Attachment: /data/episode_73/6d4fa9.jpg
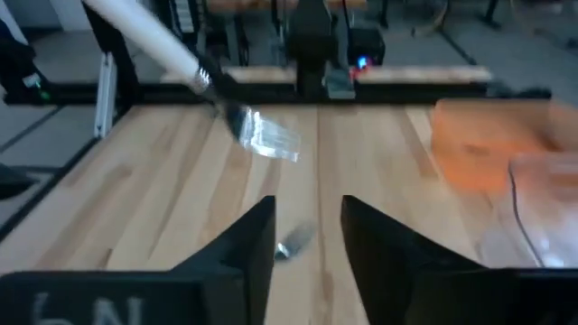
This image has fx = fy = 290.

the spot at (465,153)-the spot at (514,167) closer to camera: The spot at (514,167).
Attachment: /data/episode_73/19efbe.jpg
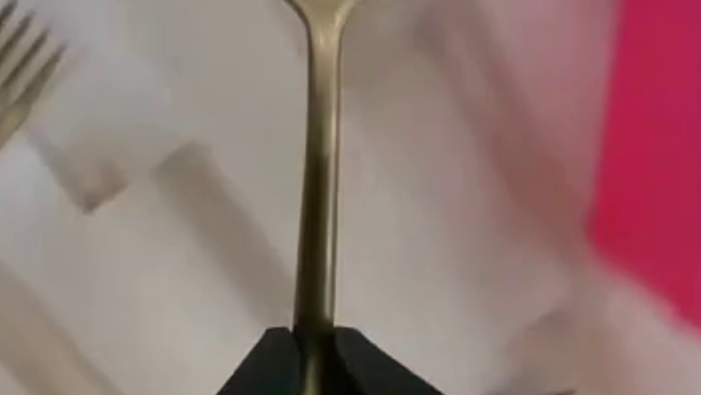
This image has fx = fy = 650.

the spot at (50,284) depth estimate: 8in.
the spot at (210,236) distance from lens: 9in.
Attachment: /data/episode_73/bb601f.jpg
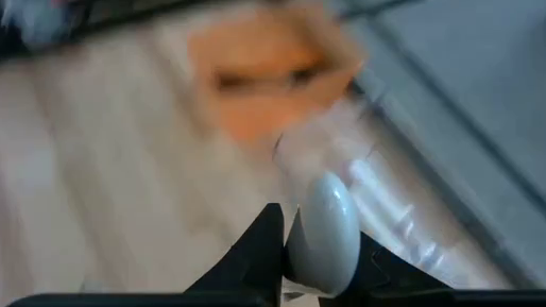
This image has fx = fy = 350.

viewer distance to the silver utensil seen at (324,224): 3in.
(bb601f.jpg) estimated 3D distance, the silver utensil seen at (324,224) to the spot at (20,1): 19in.
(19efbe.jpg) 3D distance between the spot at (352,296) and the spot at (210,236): 2in.
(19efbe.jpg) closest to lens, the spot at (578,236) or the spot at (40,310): The spot at (40,310).
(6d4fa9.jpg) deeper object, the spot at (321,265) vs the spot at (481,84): The spot at (481,84).
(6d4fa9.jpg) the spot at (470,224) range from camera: 13in.
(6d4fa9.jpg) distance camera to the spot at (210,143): 19in.
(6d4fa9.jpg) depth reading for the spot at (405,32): 144in.
